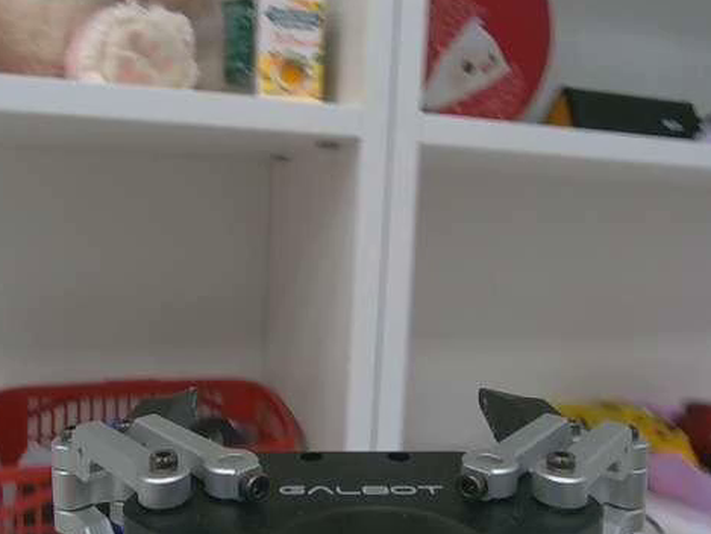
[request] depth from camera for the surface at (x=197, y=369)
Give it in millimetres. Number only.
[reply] 569
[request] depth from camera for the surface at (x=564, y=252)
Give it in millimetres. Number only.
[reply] 704
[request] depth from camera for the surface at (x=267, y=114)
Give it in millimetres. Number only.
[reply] 327
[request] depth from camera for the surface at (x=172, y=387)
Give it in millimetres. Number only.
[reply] 547
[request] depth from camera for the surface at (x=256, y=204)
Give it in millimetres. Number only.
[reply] 570
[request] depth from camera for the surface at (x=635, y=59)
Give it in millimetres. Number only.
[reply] 710
